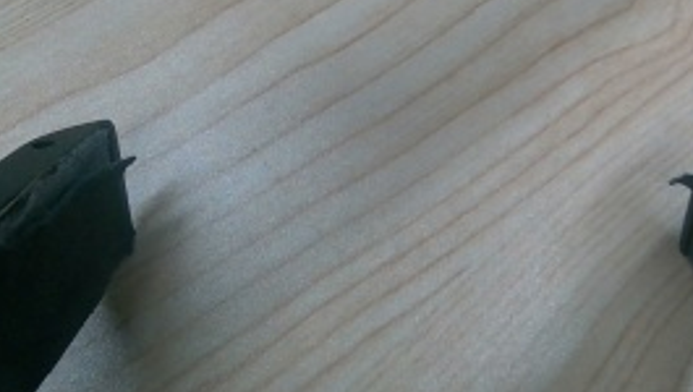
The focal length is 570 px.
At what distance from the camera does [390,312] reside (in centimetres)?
9.3

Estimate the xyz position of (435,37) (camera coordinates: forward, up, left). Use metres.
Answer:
(0.109, 0.031, -0.018)

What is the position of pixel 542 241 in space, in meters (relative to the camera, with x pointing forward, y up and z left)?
(0.096, -0.008, -0.033)

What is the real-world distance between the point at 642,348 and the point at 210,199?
75 mm

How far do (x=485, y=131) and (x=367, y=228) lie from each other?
2.8 cm

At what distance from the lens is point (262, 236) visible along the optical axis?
0.10 meters

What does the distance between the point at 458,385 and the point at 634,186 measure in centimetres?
4.6

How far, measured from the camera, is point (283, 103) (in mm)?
105

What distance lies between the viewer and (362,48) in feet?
0.36

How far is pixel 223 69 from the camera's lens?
108 millimetres

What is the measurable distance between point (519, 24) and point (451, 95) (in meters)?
0.02

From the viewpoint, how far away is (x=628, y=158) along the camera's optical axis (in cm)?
10.0

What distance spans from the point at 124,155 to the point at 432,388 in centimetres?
6.6

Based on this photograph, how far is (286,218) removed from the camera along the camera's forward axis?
9.8 cm

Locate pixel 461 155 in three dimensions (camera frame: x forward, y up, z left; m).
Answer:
(0.101, 0.007, -0.021)

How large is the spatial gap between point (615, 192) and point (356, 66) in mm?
52

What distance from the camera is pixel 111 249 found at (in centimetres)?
8.3

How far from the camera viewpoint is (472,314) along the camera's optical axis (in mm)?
93
